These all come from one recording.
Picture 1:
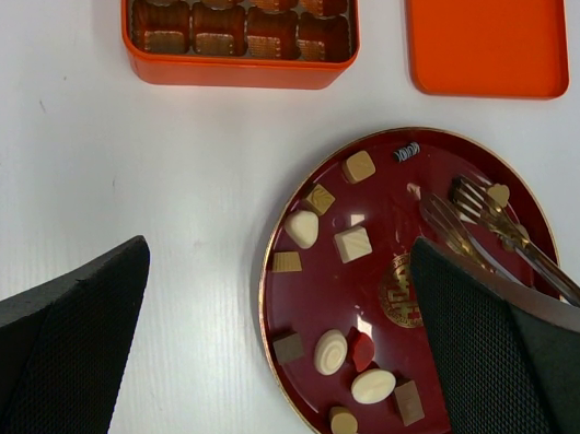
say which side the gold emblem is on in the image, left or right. right
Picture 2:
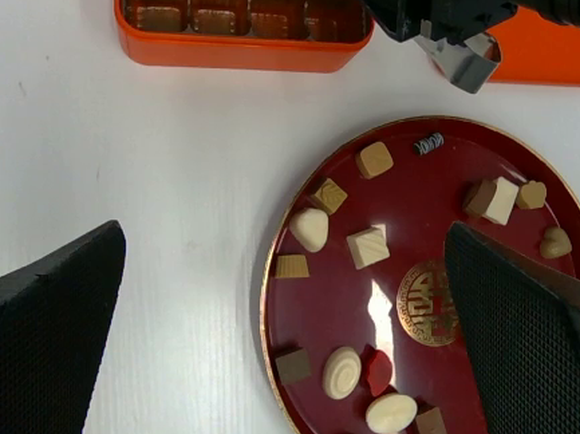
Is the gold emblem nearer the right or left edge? right
